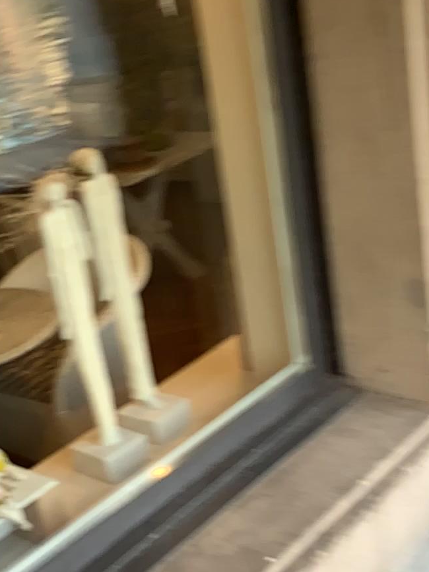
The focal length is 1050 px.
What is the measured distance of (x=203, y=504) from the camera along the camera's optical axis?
62.6 inches

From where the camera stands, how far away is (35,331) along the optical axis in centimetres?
302

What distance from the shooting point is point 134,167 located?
176 inches

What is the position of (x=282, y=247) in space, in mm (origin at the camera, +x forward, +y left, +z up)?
(1859, -119, 67)

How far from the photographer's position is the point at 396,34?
158 centimetres

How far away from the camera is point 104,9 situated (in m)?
4.32

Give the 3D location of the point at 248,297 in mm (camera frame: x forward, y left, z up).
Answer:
(2012, -64, -21)

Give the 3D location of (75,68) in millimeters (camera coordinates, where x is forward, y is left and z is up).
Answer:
(4486, 595, 922)

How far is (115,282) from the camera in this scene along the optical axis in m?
1.84

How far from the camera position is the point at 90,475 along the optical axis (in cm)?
183

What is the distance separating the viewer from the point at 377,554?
160 cm

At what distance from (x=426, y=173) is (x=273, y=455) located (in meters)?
0.51

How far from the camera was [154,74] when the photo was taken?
4.43 m
